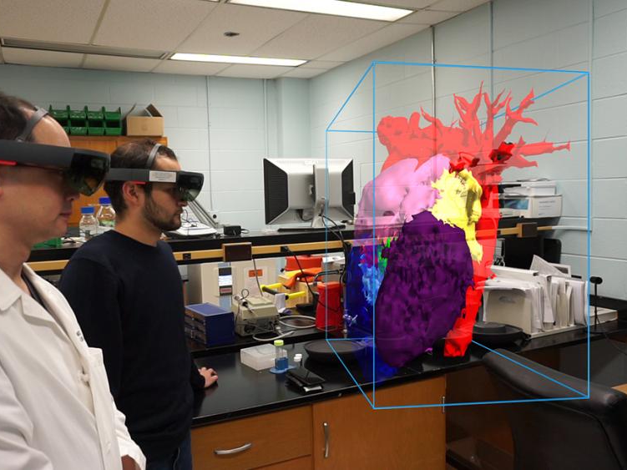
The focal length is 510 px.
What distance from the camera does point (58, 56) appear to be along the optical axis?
4.58 meters

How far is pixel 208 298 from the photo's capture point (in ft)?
12.2

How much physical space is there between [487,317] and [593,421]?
42 cm

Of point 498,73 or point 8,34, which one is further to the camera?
point 8,34

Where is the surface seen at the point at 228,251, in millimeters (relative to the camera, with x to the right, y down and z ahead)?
(-380, 74, 2261)

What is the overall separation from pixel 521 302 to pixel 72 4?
3.33 meters

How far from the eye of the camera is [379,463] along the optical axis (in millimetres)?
1908

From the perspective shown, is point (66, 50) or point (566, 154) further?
point (66, 50)

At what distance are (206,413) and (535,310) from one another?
3.56ft

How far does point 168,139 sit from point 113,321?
4414 millimetres

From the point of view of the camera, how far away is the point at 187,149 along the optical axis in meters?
5.59

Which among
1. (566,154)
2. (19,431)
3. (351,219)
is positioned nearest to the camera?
(19,431)

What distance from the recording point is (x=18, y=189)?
0.77 meters

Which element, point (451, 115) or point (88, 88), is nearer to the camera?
point (451, 115)

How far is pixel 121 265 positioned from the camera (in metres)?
1.40

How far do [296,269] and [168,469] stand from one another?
1642 mm

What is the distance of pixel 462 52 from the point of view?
3.87 m

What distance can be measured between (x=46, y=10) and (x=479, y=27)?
301 centimetres

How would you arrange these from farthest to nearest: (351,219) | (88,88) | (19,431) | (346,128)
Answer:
1. (88,88)
2. (346,128)
3. (351,219)
4. (19,431)

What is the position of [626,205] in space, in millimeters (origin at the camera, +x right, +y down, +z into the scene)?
(1694, -158, 2803)

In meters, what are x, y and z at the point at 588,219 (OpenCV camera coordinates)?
(0.71, -0.04, 1.34)

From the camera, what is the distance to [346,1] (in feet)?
11.5

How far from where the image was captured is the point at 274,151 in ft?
19.8
